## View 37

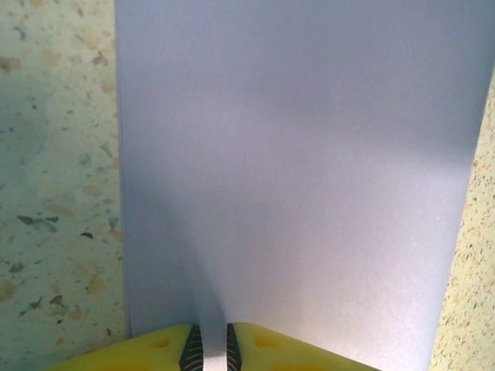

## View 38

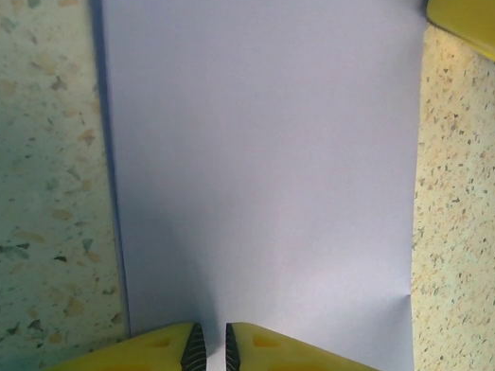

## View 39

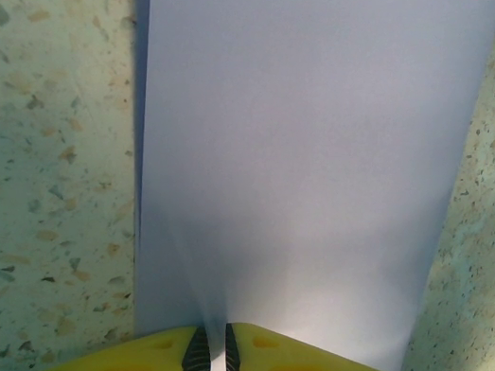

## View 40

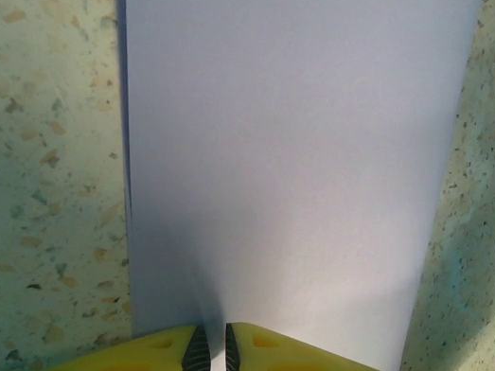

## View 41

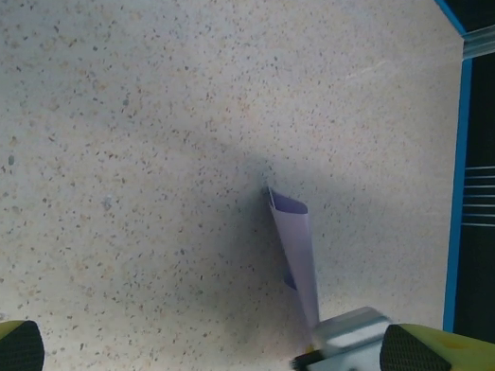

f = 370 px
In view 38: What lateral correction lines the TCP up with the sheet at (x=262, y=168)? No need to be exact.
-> right: 13 millimeters
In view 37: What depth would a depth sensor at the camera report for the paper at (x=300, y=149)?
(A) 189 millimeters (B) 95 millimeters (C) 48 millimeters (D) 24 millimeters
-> B
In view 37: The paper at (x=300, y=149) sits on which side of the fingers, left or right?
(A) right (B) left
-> A
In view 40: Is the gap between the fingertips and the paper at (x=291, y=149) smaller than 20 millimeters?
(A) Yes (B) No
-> B
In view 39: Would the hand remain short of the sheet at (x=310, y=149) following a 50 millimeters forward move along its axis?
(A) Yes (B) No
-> B
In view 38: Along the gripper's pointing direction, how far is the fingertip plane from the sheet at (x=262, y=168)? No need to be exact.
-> 18 millimeters
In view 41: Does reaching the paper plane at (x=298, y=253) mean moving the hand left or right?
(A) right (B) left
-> A
